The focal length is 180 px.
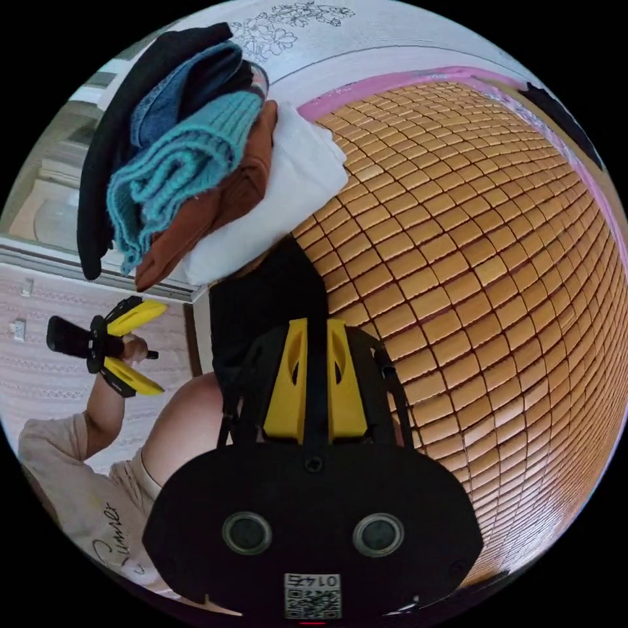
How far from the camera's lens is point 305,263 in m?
0.211

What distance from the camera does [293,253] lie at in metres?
0.219

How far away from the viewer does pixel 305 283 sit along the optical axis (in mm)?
208

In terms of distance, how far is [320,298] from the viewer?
0.200 m

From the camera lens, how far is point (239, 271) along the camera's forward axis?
0.874ft
